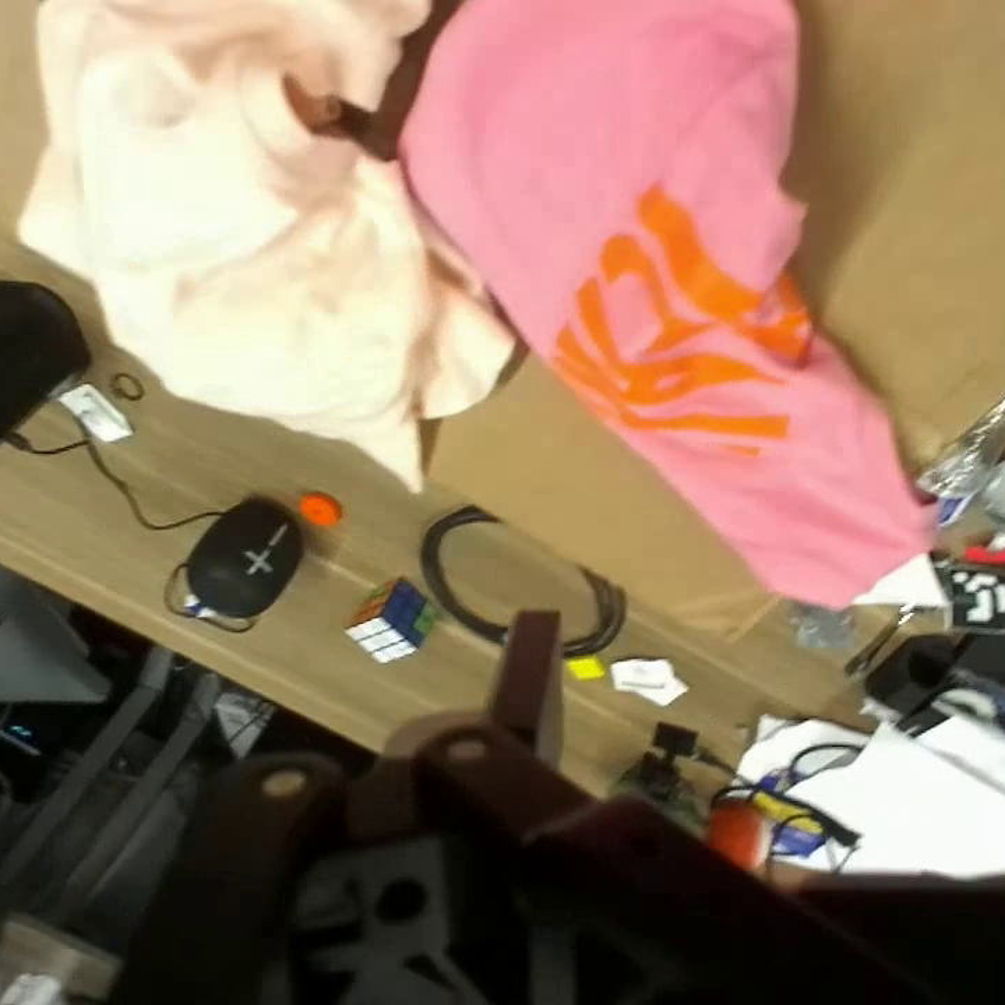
the puzzle cube @ (391, 623) breadth: 85 mm
